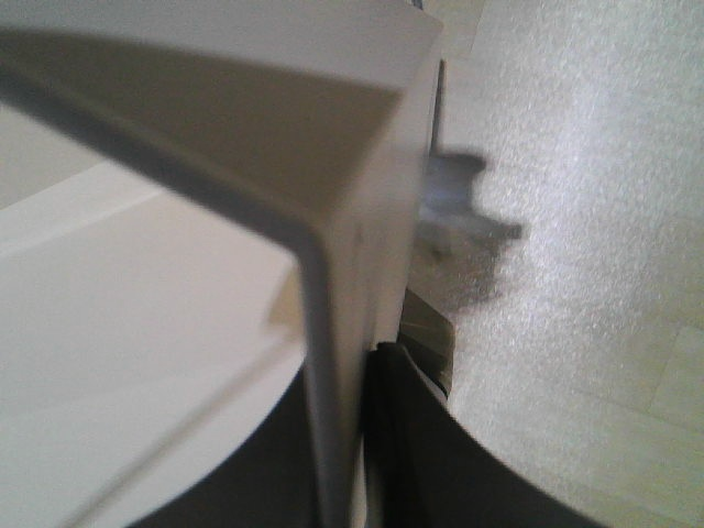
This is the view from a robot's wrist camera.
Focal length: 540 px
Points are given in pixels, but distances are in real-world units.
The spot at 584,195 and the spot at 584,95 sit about 0.124 meters from each other.
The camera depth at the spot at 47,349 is 0.285 meters.
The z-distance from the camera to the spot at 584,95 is 0.684 meters.
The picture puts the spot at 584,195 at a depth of 0.703 meters.
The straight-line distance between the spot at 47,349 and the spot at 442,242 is 0.600 meters.
